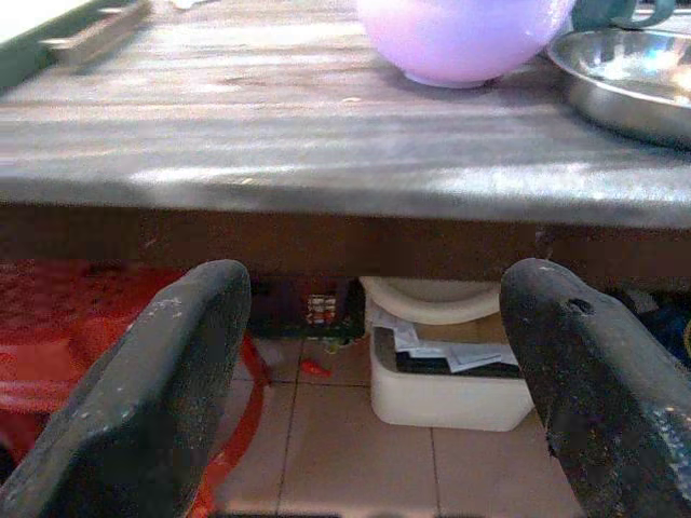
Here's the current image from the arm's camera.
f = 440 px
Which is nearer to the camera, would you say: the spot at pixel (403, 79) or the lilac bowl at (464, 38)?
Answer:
the lilac bowl at (464, 38)
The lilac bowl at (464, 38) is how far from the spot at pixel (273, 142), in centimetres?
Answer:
roughly 12.2 centimetres
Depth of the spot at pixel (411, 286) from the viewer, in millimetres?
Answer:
roughly 661 millimetres
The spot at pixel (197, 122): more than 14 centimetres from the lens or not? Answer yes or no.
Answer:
yes
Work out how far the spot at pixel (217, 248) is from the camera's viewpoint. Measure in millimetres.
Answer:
roughly 239 millimetres
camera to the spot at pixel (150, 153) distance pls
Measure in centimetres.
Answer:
roughly 22.3 centimetres
